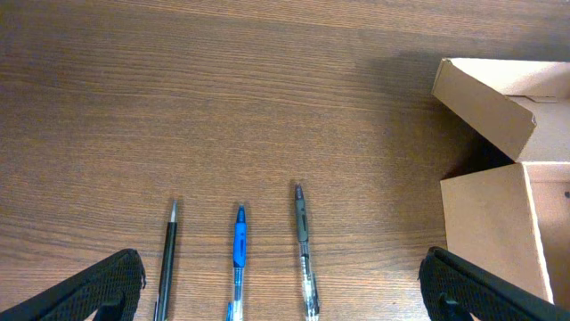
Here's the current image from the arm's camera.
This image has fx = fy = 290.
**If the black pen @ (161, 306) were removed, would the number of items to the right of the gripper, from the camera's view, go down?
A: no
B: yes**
A

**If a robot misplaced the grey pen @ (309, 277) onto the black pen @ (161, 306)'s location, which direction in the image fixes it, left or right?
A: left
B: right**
B

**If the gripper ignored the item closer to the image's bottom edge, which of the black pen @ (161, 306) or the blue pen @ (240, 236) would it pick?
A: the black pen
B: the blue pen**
B

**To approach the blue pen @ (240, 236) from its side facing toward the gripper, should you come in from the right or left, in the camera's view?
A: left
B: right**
B

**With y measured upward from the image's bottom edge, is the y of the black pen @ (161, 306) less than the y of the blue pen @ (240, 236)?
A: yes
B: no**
A

